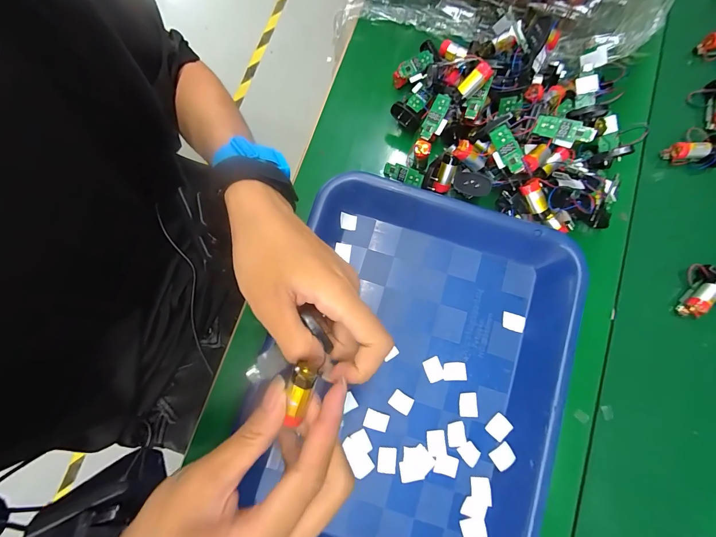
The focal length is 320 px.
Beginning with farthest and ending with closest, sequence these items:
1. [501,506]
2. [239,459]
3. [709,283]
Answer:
[709,283], [501,506], [239,459]

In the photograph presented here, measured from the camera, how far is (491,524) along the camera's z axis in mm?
268

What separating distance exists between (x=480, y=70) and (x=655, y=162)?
0.234 metres

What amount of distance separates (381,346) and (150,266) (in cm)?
24.4

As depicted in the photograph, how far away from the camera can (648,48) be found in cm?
33.3

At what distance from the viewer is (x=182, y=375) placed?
34.5 centimetres

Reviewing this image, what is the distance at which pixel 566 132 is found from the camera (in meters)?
0.261

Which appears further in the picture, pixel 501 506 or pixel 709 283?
pixel 709 283

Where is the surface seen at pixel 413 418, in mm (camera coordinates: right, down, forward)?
(50, 136, 288)

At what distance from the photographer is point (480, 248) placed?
0.314m

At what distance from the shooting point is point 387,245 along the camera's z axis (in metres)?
0.317

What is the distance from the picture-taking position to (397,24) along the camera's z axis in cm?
36.2

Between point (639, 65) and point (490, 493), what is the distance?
46.4 centimetres

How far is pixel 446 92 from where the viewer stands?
304 mm

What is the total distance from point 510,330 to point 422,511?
0.178 m

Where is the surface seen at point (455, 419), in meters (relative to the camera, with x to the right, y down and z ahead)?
(0.088, 0.136, 0.288)

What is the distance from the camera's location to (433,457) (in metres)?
0.282

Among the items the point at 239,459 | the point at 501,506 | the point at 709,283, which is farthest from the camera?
the point at 709,283

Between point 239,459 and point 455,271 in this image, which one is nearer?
point 239,459

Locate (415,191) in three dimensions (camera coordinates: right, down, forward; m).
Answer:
(0.053, -0.072, 0.294)

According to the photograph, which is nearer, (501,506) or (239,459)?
(239,459)

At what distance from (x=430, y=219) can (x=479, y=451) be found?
0.213 meters

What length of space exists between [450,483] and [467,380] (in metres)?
0.089
